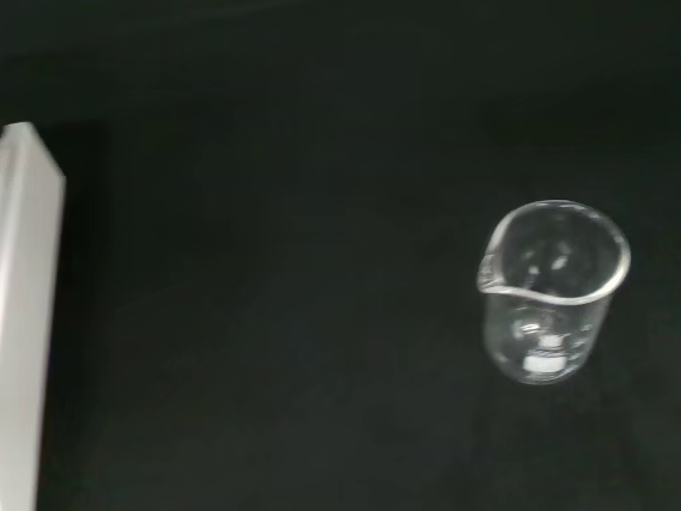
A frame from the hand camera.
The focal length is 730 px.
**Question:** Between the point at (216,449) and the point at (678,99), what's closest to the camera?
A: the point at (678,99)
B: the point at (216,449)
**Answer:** B

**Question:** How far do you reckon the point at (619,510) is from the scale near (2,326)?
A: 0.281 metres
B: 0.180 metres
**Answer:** A

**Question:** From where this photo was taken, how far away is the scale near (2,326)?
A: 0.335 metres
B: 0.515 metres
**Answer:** A

